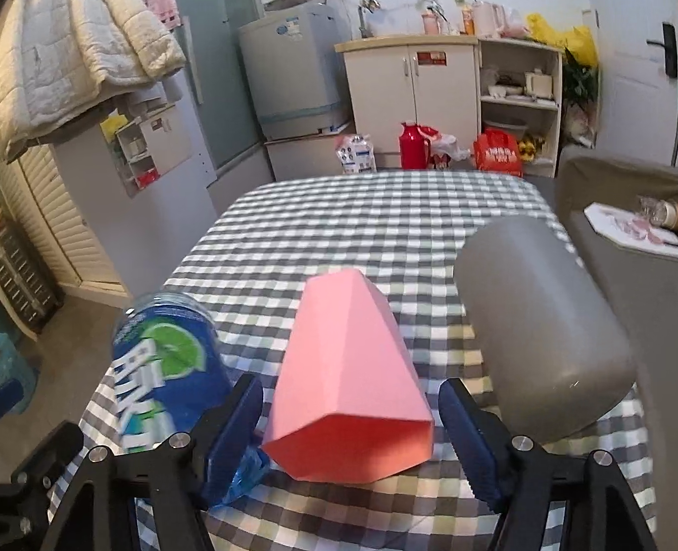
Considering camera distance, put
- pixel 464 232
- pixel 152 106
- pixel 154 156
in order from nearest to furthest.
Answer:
pixel 464 232 → pixel 152 106 → pixel 154 156

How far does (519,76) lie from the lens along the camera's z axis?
1.282m

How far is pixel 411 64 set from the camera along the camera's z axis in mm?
1298

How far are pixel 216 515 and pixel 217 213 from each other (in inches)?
61.36

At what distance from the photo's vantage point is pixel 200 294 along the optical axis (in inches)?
10.09

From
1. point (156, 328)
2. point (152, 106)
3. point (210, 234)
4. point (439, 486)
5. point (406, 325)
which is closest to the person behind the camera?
point (439, 486)

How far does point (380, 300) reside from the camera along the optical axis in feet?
0.503

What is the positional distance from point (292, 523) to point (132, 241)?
1209 mm

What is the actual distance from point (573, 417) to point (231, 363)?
0.197m

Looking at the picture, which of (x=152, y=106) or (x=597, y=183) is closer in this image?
(x=597, y=183)

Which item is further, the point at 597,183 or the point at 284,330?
the point at 597,183

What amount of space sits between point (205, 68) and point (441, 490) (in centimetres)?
180.7

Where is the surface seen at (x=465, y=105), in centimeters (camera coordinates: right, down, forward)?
(65.9, -92.5, 134.7)

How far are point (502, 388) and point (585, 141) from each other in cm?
209.4

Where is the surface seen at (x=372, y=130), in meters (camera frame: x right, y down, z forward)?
(0.187, -0.837, 1.618)

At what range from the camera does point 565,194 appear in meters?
0.651

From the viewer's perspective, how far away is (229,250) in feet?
0.994

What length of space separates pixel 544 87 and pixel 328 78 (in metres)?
1.227

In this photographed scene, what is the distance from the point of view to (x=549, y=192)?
4.183 feet

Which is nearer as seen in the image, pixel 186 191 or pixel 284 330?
pixel 284 330

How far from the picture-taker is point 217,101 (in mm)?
1368

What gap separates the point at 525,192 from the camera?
29.4 centimetres

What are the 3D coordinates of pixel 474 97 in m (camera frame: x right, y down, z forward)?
(0.699, -0.961, 1.302)
